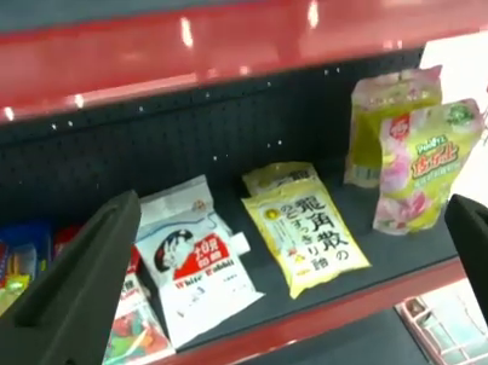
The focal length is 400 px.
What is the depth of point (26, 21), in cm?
19.4
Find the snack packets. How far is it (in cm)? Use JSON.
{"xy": [304, 236], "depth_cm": 59.5}
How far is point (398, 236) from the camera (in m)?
0.635
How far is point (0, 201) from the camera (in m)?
0.573
